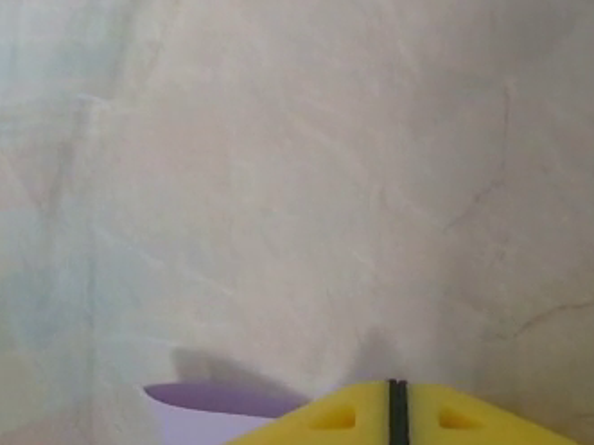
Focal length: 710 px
What's the distance from my viewpoint to the spot at <393, 246> (mm)?
=> roughly 101 mm
What's the distance from my viewpoint to the spot at <121, 189> (mm)?
=> roughly 170 mm
What's the distance from my viewpoint to the spot at <185, 390> (mm)?
=> roughly 164 mm
What's the distance from my viewpoint to the spot at <323, 262> (mm)?
=> roughly 115 mm
What's the distance from my viewpoint to the spot at <284, 18> (mm)?
=> roughly 109 mm
